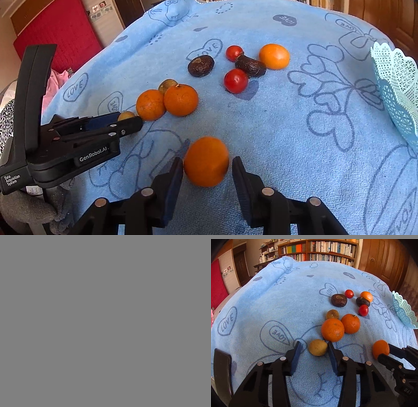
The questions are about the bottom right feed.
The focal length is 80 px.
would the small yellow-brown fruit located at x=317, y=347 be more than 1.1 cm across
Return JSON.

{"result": true}

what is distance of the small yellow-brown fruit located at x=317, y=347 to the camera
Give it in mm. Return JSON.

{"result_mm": 105}

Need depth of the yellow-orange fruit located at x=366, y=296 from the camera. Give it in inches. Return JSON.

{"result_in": 7.3}

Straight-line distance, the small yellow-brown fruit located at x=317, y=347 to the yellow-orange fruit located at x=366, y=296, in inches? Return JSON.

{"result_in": 8.0}

